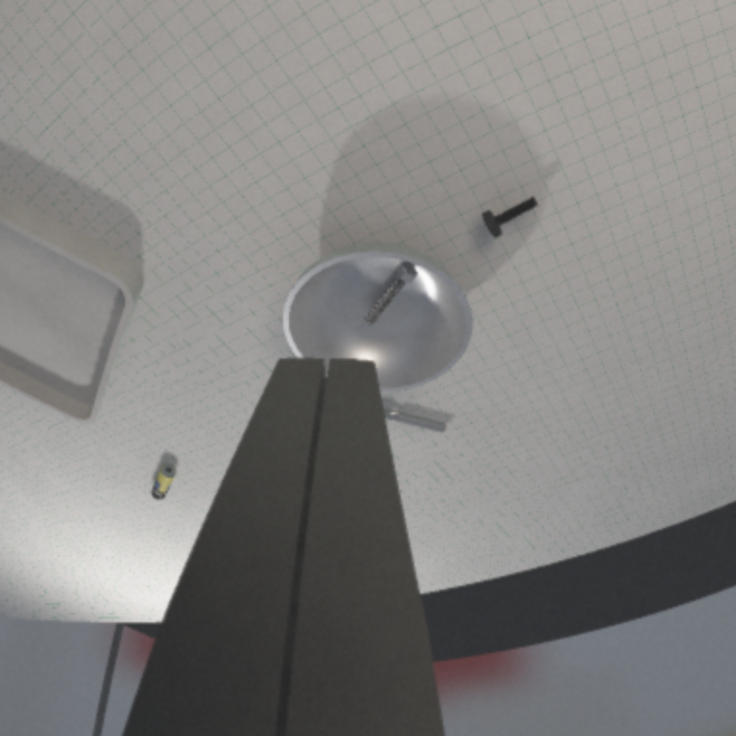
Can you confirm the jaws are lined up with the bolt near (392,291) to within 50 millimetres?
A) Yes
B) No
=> B
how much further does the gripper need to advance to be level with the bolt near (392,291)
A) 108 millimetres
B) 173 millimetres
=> B
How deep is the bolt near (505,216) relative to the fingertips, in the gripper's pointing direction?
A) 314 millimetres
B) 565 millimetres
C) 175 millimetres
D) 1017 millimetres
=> C
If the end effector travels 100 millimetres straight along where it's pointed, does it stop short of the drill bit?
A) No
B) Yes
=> B
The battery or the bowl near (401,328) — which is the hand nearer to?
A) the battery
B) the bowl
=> B
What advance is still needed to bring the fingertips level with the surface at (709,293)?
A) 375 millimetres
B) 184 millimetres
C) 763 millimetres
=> B
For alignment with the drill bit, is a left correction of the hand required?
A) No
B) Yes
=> A
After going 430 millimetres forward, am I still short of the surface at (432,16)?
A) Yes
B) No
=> B
